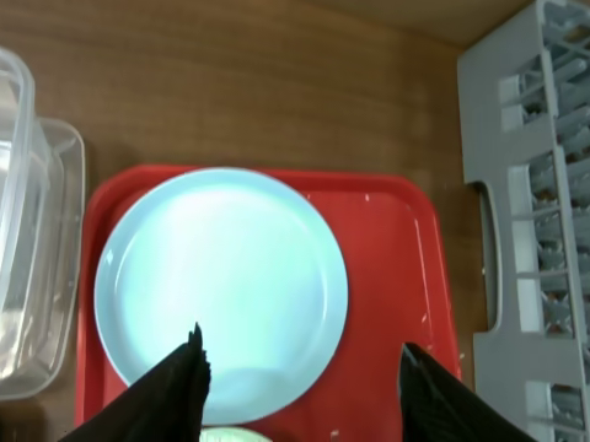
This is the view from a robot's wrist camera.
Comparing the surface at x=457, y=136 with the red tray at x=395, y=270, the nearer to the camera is the red tray at x=395, y=270.
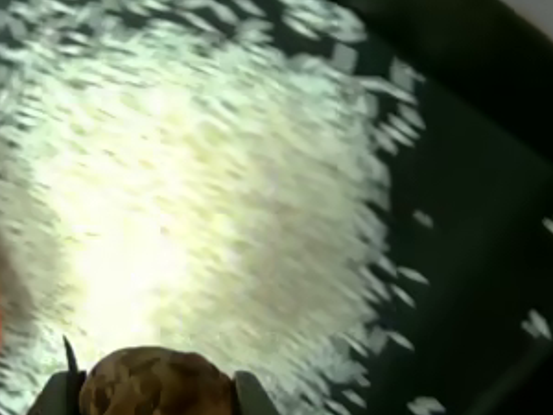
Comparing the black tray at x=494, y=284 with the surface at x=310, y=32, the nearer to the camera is the surface at x=310, y=32.
